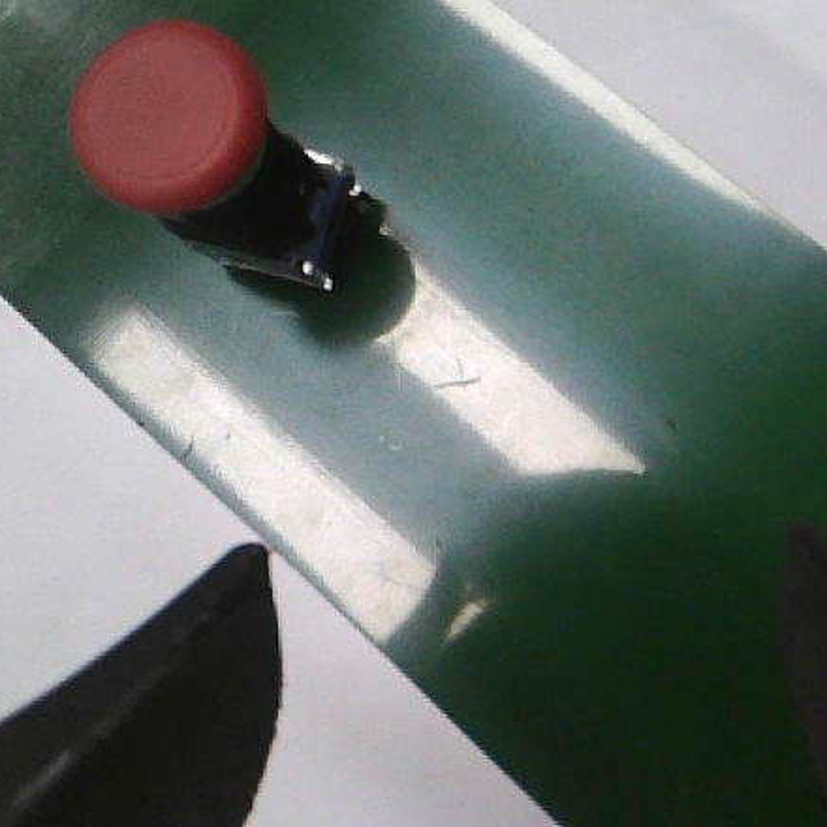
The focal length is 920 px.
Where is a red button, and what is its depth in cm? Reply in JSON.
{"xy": [166, 111], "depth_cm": 16.5}
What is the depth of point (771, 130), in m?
0.312
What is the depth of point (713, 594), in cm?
22.4
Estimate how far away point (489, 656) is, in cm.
22.6
